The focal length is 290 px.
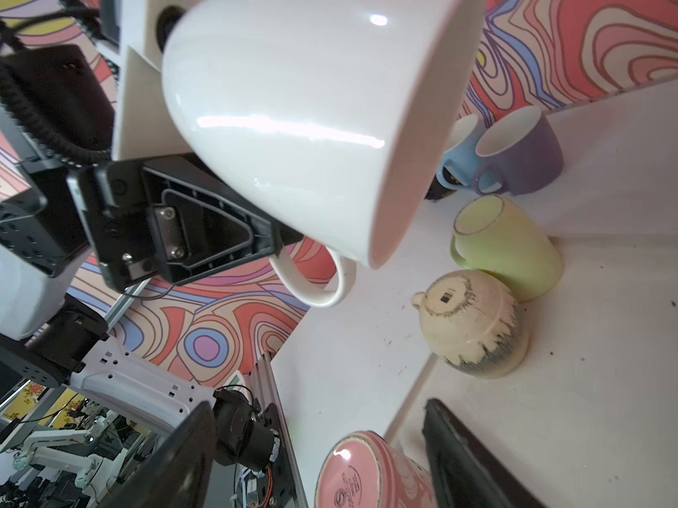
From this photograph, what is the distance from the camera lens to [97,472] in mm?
1040

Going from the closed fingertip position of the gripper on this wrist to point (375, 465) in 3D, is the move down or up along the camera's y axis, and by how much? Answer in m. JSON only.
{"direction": "down", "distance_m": 0.103}

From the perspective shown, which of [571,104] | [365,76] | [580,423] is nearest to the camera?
[365,76]

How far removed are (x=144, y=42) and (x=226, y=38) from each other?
7.2cm

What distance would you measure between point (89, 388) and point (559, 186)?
2.292 ft

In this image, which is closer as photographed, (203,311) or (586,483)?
(586,483)

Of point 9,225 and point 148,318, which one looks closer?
point 9,225

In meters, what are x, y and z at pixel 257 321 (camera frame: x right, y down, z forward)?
(-0.232, 0.176, 0.779)

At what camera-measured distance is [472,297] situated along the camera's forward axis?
29.5cm

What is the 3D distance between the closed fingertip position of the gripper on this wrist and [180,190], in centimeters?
11.5

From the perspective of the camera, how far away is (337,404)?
18.53 inches

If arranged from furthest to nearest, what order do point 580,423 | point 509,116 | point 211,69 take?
point 509,116 > point 580,423 > point 211,69

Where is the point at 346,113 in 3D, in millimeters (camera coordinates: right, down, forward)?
(1, -30, 65)

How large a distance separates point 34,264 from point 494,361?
42.3 cm

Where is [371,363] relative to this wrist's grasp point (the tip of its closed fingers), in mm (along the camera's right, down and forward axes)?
(60, 117, 377)

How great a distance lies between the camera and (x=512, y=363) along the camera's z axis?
29.6cm

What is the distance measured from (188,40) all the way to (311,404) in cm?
53.5

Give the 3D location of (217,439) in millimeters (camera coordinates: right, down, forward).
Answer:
(-190, 269, 426)

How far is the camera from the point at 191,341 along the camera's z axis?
0.721 m

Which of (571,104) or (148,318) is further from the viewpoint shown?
(148,318)

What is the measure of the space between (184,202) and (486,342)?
0.913 ft

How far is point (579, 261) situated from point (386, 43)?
0.374 m

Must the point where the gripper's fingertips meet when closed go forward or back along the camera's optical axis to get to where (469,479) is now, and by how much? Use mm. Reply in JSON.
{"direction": "back", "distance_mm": 28}

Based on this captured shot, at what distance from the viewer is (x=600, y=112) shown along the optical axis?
1.475 feet

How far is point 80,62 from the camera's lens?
0.550 ft

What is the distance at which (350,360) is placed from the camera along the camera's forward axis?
1.677 ft

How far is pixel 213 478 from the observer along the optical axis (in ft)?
1.897
